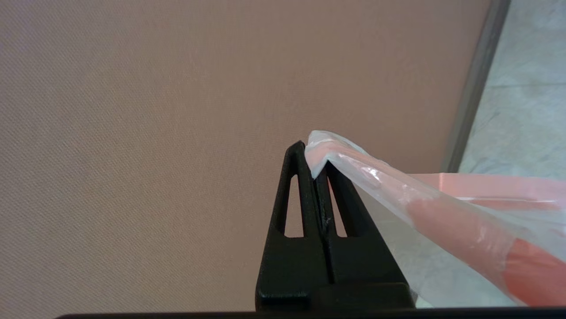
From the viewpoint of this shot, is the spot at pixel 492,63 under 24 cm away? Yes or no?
no
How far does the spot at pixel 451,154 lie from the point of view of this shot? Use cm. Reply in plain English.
43.0 cm, roughly.
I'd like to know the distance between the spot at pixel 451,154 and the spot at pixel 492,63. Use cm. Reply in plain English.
The distance is about 17.3 cm.
